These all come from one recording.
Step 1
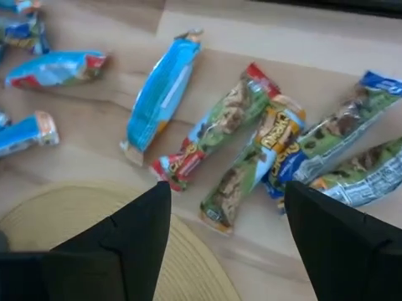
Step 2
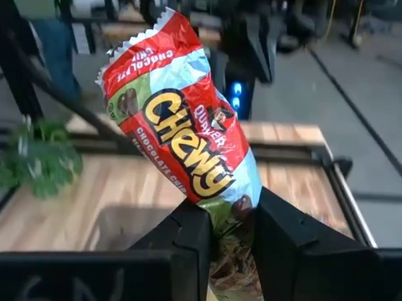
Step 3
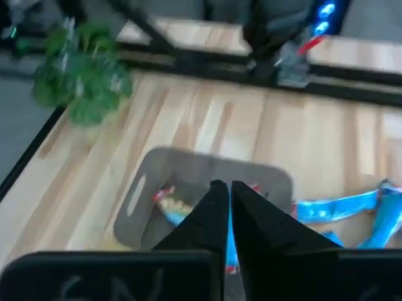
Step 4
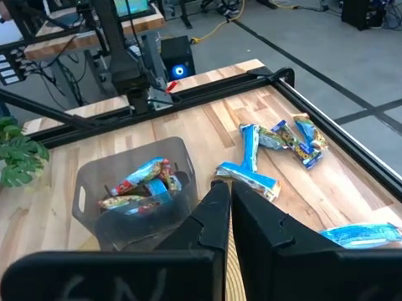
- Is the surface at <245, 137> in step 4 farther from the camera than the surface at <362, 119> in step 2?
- No.
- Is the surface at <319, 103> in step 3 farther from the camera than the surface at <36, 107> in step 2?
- No.
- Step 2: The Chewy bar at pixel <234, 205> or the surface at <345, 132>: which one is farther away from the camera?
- The surface at <345, 132>.
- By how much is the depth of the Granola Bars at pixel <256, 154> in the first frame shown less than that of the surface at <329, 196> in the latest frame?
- 23.3 cm.
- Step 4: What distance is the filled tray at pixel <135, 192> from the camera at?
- 50.5 cm.
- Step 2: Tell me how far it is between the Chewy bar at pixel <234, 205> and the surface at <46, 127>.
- 63.2 cm.
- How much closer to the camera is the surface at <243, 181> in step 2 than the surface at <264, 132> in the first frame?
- 14.2 cm.
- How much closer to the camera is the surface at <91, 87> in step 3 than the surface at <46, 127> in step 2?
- 16.1 cm.
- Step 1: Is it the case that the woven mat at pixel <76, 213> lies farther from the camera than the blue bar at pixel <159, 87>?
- Yes.
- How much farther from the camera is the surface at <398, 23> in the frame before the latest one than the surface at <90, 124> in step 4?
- 119.0 cm.
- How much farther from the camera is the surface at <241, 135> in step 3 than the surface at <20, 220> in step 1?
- 16.0 cm.
